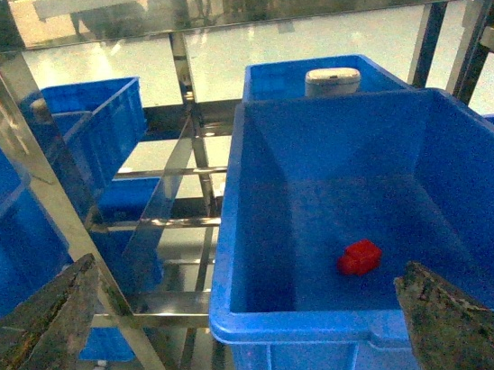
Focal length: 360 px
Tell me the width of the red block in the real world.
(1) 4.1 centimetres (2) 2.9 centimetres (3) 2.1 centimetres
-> (1) 4.1 centimetres
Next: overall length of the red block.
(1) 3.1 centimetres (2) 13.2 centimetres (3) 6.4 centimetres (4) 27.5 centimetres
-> (3) 6.4 centimetres
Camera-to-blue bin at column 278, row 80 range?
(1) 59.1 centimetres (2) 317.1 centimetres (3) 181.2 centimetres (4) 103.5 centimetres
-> (4) 103.5 centimetres
